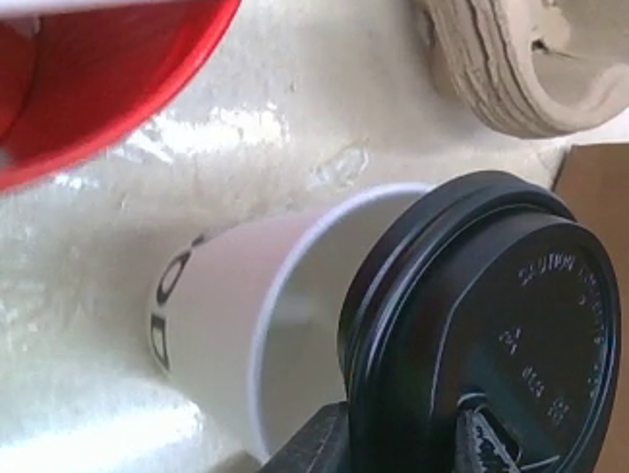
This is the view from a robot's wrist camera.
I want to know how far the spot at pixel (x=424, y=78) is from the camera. 32.4 centimeters
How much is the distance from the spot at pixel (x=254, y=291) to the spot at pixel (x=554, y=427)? 7.6 centimeters
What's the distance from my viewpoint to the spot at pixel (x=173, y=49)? 12.2 centimeters
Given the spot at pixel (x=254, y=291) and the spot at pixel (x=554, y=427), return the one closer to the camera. The spot at pixel (x=554, y=427)
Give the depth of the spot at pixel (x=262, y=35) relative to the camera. 28.6 centimeters
